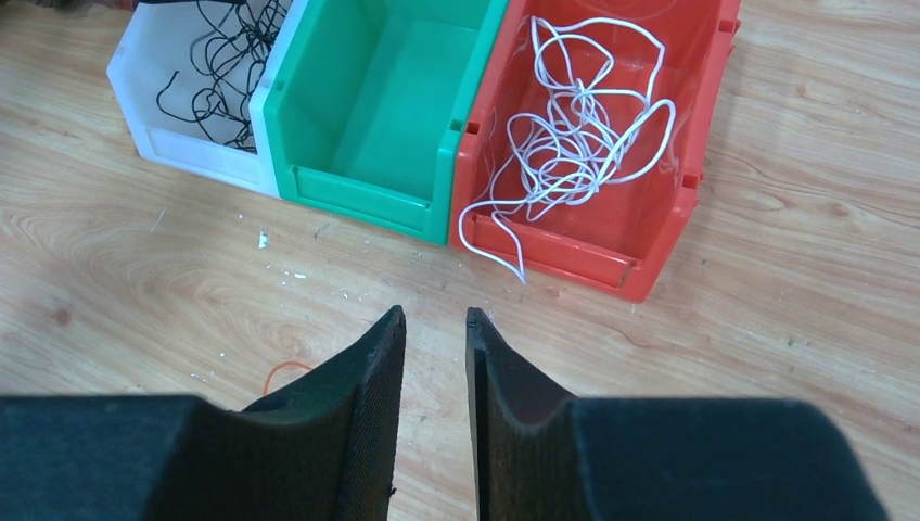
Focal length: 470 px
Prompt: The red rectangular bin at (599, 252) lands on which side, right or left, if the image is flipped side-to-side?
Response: left

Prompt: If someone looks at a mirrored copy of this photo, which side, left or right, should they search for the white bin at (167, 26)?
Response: right

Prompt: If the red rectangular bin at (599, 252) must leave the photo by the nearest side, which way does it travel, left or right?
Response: right

